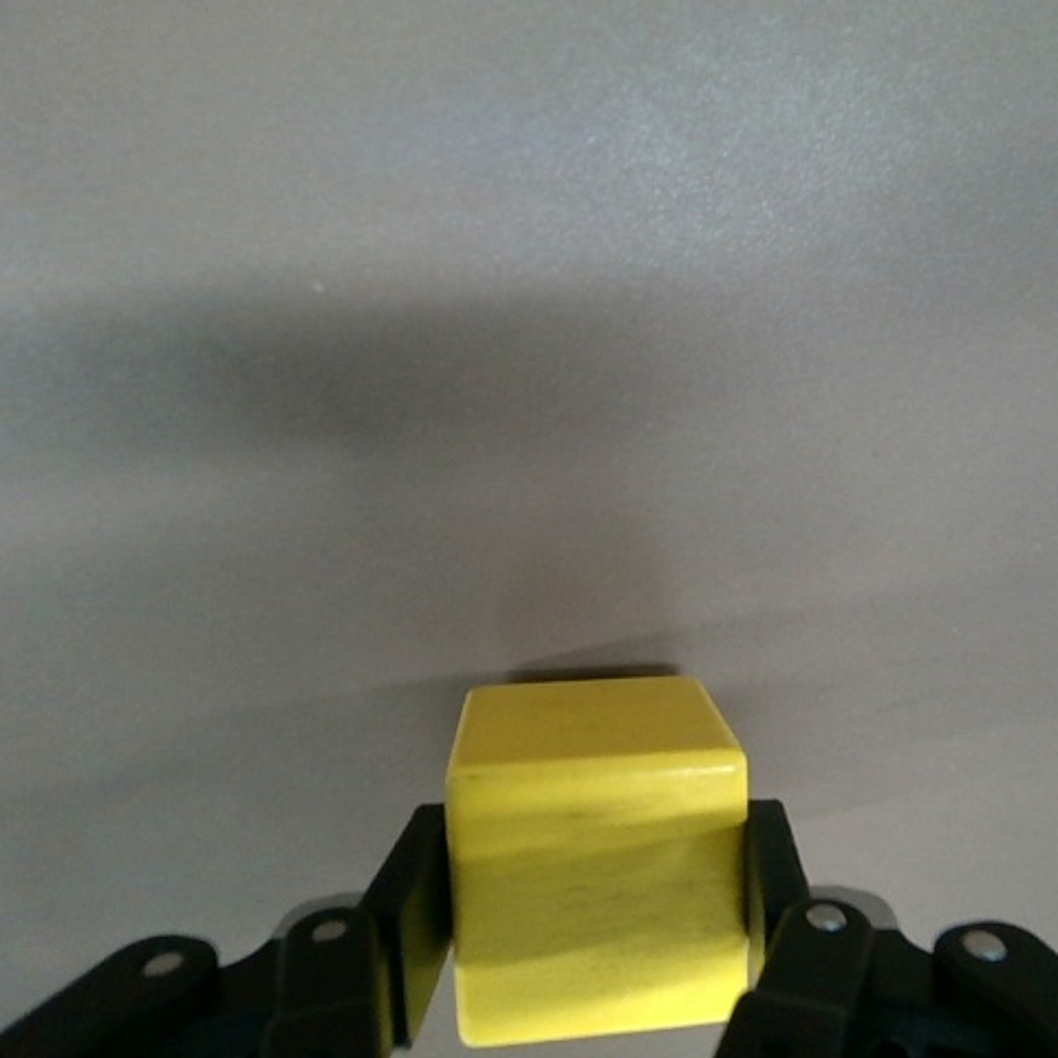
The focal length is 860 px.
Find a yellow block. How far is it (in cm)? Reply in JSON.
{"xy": [594, 792], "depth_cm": 13.7}
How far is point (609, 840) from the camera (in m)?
0.138
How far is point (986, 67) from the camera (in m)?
0.166
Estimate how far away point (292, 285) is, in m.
0.163
